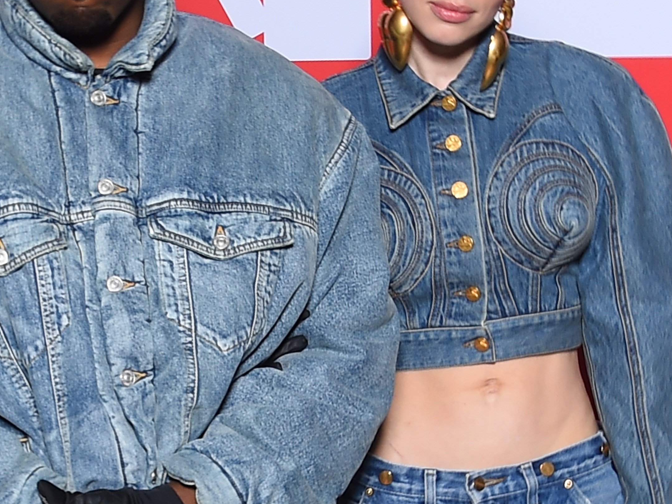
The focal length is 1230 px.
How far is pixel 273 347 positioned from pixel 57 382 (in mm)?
278

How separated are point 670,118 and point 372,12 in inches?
24.4

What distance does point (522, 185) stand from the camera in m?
1.82

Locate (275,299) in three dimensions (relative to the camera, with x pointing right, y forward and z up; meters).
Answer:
(-0.08, 1.53, -0.06)

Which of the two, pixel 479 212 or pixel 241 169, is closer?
pixel 241 169

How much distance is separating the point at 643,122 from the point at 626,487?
1.78 ft

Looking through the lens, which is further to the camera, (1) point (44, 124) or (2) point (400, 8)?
(2) point (400, 8)

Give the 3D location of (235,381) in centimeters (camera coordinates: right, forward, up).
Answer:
(-13, 155, -16)

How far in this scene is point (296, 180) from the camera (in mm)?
1561

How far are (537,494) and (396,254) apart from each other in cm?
40

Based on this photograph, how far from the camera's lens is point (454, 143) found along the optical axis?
6.03ft

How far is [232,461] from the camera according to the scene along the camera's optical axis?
1.42 m

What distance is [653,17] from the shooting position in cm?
242

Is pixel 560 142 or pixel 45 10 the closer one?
pixel 45 10

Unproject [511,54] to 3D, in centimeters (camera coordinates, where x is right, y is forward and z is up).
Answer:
(27, 191, 30)

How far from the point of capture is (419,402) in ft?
6.03

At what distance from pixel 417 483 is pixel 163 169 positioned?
0.61m

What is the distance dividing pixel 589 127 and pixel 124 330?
2.59ft

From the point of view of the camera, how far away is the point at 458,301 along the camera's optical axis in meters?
1.82

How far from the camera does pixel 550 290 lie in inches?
72.7

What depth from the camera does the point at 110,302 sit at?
1459 mm
